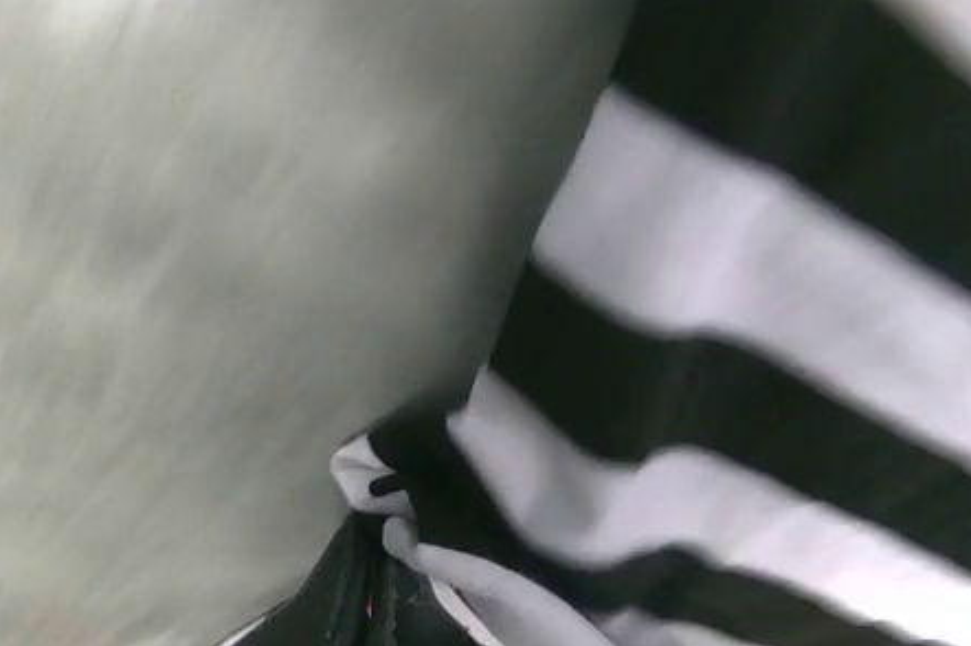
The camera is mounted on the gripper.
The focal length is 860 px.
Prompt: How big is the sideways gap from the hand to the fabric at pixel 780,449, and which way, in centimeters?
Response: 5.8 centimeters to the right.

